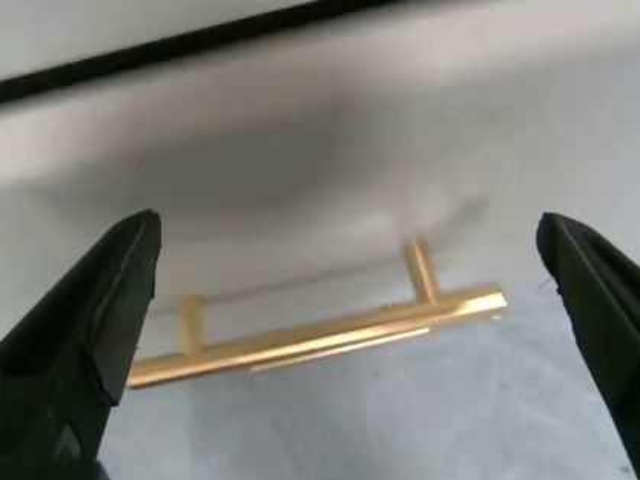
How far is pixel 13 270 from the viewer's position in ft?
0.639

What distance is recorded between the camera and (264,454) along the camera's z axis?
0.629 metres

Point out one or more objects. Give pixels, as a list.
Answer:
- handle (318, 332)

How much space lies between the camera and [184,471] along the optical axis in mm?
633

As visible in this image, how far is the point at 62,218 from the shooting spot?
172mm
